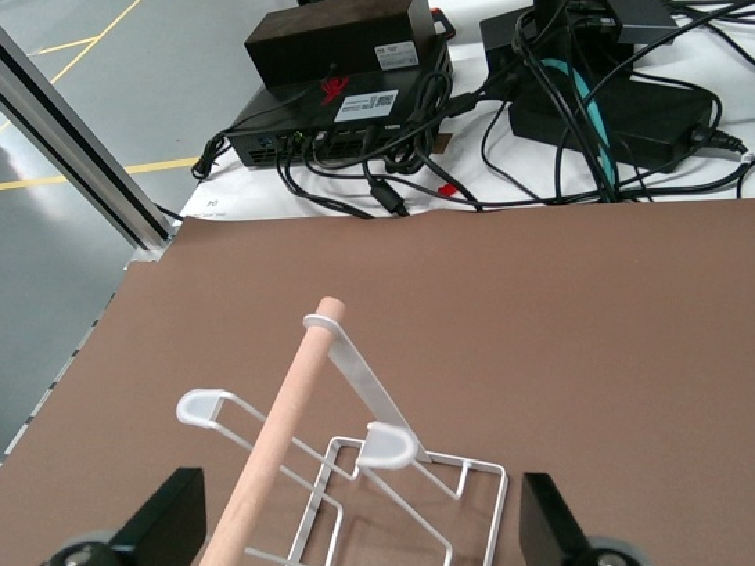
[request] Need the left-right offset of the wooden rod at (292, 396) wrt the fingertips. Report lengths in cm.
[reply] left: 3.5
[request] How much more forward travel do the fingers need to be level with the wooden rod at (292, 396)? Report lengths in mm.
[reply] 71
